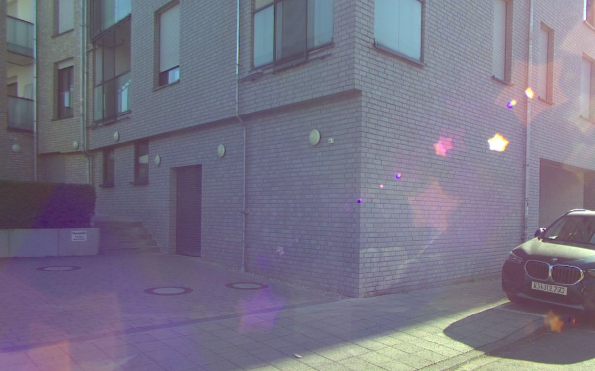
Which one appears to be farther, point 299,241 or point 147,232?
point 147,232

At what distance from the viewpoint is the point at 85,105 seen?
1667 cm

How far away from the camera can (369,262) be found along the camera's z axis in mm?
8035

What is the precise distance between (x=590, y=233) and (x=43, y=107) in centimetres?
1787

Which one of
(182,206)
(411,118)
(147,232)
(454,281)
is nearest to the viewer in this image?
(411,118)

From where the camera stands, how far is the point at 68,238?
11634mm

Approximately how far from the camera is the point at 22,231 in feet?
36.2

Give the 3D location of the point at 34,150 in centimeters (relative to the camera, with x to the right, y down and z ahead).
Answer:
(-972, -121, 1852)

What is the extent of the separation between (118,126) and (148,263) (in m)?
5.90

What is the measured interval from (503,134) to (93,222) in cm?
1062

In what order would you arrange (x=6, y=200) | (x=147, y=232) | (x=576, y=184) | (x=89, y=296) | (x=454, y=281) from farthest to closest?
(x=576, y=184), (x=147, y=232), (x=6, y=200), (x=454, y=281), (x=89, y=296)

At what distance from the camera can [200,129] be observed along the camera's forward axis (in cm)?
1177

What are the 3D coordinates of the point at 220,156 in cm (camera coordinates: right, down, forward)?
(-170, -61, 1105)

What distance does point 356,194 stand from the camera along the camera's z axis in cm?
803

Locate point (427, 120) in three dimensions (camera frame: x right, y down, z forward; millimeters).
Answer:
(2472, -1193, 9318)

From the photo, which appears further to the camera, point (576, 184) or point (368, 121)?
point (576, 184)

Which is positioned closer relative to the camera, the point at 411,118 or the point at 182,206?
the point at 411,118

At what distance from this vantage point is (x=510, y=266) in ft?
24.8

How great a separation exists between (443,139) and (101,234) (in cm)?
874

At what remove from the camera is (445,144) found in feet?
32.0

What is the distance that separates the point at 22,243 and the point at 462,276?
9656 mm

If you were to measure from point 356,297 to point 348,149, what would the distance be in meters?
2.36

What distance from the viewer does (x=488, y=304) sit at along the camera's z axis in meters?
7.63
